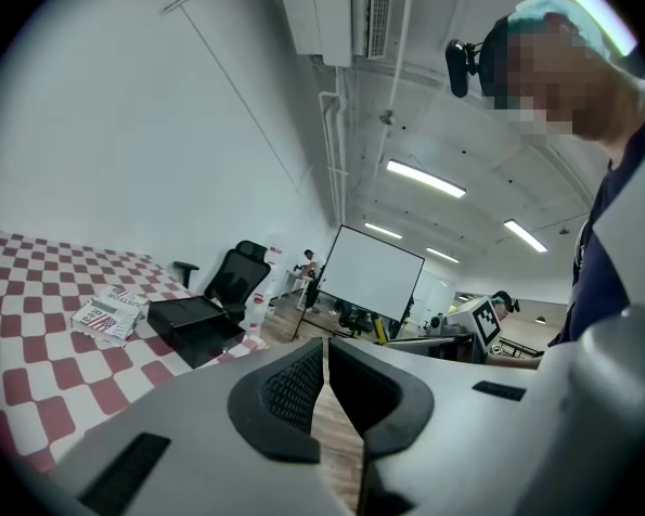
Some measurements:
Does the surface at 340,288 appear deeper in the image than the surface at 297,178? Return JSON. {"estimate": false}
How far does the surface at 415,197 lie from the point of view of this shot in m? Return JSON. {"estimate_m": 3.74}
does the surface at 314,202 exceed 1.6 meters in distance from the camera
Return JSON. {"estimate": true}
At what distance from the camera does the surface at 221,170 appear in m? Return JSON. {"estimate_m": 1.15}
